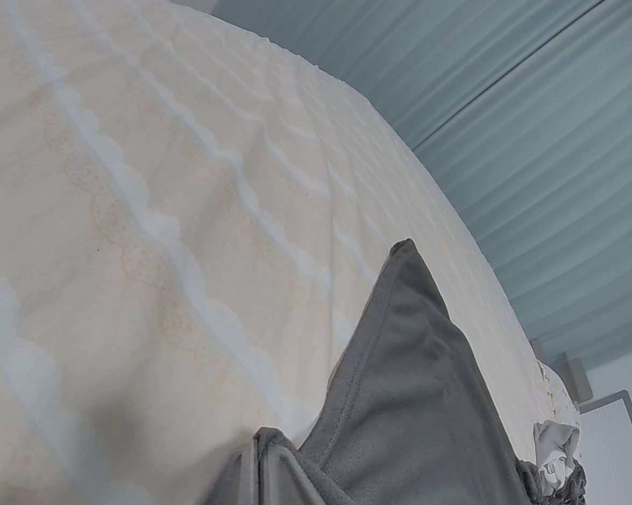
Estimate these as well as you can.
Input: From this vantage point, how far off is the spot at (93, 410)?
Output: 59 millimetres
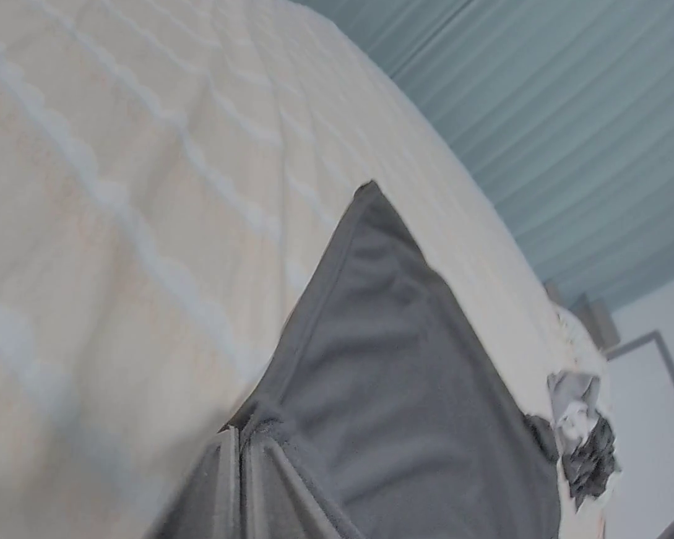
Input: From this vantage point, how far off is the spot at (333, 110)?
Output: 431 millimetres
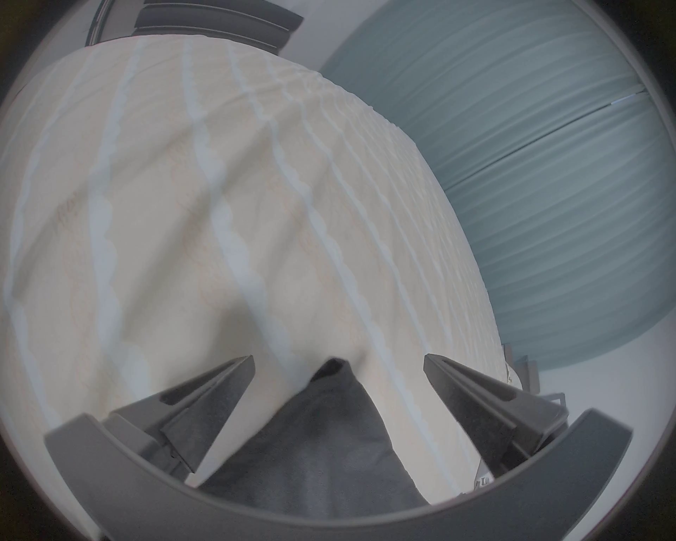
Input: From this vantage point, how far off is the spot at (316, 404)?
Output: 94 millimetres
